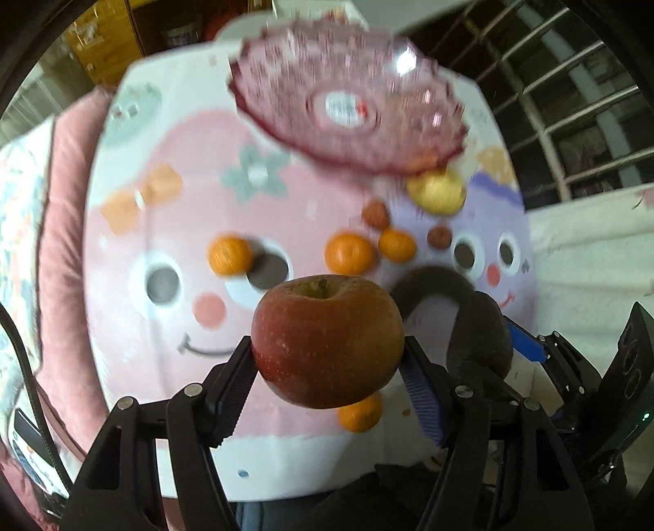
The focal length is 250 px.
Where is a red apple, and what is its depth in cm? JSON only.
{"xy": [327, 339], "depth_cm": 8.2}
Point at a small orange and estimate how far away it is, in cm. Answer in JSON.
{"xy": [360, 413], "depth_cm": 21.8}
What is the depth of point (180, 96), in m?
0.223
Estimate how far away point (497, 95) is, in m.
0.392
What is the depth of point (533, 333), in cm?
32.9
